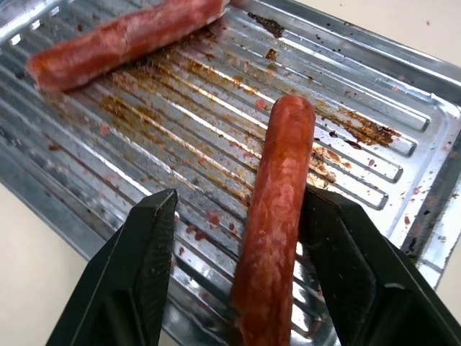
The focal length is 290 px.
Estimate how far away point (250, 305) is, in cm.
8.0
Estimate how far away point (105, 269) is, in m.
0.063
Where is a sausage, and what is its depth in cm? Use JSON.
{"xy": [261, 298], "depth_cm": 7.9}
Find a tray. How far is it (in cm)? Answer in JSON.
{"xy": [176, 119], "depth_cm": 12.4}
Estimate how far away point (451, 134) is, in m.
0.113
